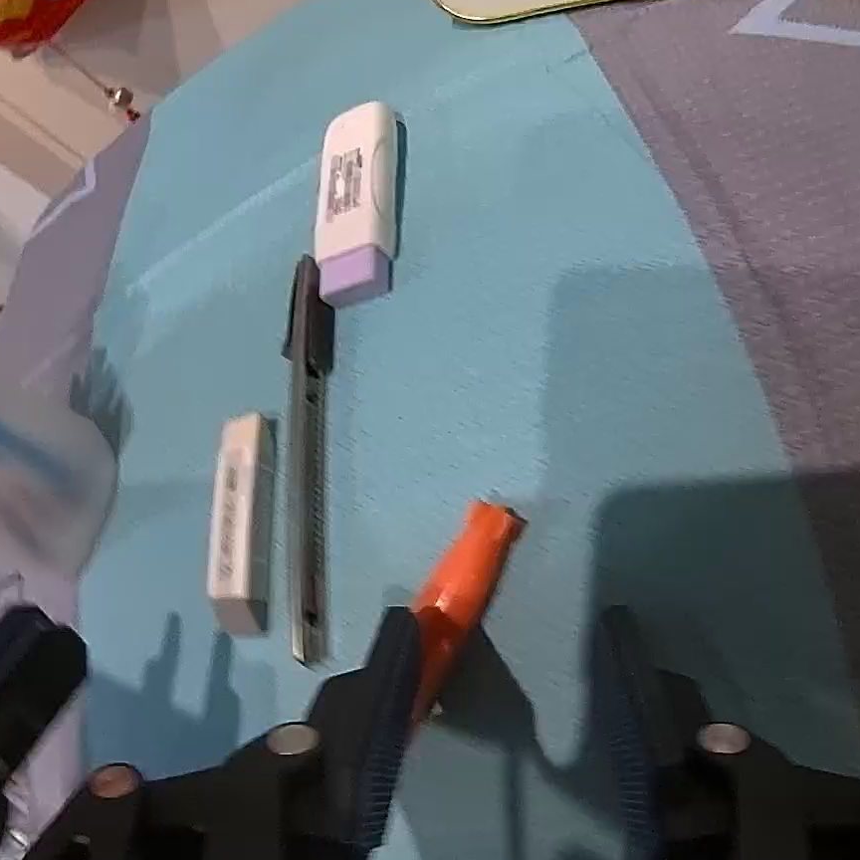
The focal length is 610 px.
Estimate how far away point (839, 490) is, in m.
0.117
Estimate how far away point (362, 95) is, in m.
0.218
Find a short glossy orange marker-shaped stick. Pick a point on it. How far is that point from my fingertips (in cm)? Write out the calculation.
Where the fingertips would meet: pixel (516, 633), depth ≈ 12.9 cm
Short glossy orange marker-shaped stick: pixel (457, 591), depth ≈ 13.2 cm
Ahead = object depth − fingertip depth = 13.2 − 12.9 = 0.3 cm
Right of the fingertips ≈ -1.3 cm
Down from the fingertips ≈ -0.9 cm
Total distance = √(ahead² + right² + down²) = √(0.3² + (-1.3)² + (-0.9)²) = 1.6 cm
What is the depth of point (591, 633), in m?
0.128
